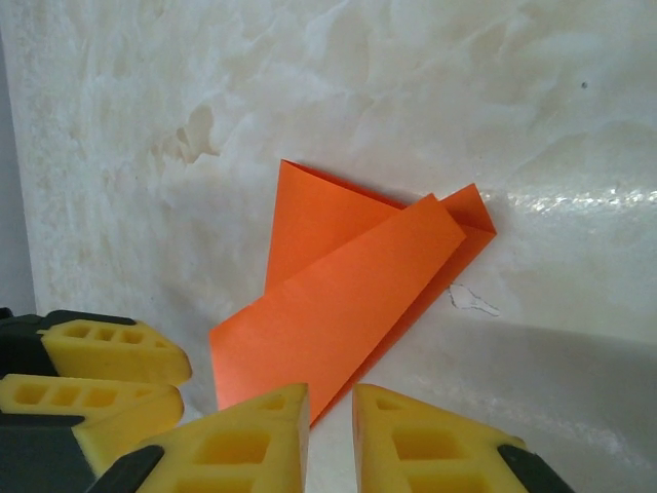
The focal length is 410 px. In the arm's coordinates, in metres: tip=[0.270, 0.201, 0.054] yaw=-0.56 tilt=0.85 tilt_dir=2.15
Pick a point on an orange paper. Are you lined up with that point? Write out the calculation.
Orange paper: pixel (361, 261)
Spot straight below the gripper: (434, 351)
Offset right in the picture ≈ -0.015 m
Offset up in the picture ≈ 0.028 m
Picture right, in the arm's axes = (cos(yaw), sin(yaw)) = (cos(-0.56), sin(-0.56)) = (0.847, -0.531)
Picture up, in the arm's axes = (-sin(yaw), cos(yaw)) = (0.531, 0.847)
Move = offset right × picture right + offset up × picture up = -0.015 × (0.847, -0.531) + 0.028 × (0.531, 0.847) = (0.002, 0.032) m
Goal = tip + move = (0.270, 0.201) + (0.002, 0.032) = (0.272, 0.233) m
Length of the move = √(0.002² + 0.032²) = 0.032 m
Lined up (within 0.02 m)? 0.032 ≥ 0.02, so no
